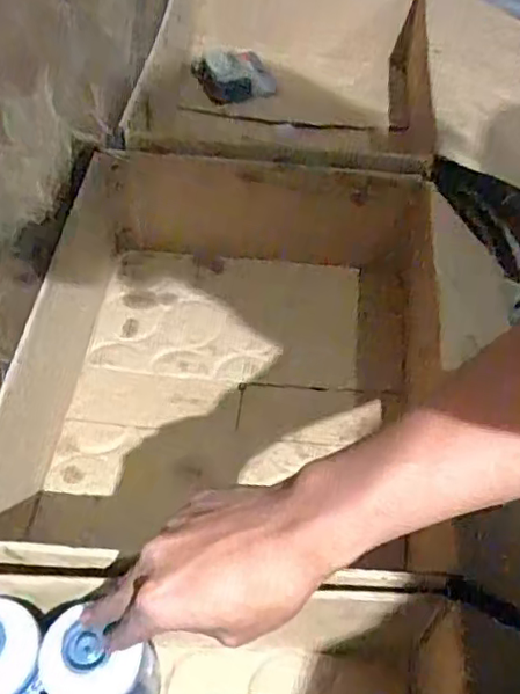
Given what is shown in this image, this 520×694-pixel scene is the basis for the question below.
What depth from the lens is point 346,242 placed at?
2.535 ft

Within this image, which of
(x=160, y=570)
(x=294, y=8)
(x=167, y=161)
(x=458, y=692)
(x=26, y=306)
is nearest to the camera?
(x=160, y=570)

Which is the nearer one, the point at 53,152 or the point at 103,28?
the point at 53,152

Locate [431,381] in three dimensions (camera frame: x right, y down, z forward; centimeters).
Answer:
(18.0, 3.6, 73.6)

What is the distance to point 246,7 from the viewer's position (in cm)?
97.5

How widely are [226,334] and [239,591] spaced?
0.42 metres

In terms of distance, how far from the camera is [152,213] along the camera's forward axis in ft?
2.59

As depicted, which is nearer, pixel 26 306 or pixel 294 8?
pixel 26 306

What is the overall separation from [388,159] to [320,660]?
1.533ft

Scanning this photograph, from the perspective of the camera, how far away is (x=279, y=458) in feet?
2.25

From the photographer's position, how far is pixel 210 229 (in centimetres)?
79.6

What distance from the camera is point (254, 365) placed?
0.74 m

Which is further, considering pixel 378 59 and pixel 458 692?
pixel 378 59

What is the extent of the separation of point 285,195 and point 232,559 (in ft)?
1.48

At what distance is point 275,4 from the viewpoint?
0.96m

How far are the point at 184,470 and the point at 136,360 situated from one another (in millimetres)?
139

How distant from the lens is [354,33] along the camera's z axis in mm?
966

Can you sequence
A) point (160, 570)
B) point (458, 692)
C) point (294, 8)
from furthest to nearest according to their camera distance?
point (294, 8) → point (458, 692) → point (160, 570)

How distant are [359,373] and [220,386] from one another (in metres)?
0.15

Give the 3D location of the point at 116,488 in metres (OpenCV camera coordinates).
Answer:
(-0.130, 0.128, 0.655)

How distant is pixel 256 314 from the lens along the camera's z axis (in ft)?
2.57

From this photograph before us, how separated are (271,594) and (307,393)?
1.234ft

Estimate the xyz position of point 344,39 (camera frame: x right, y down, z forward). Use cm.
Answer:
(11.8, -43.0, 97.5)
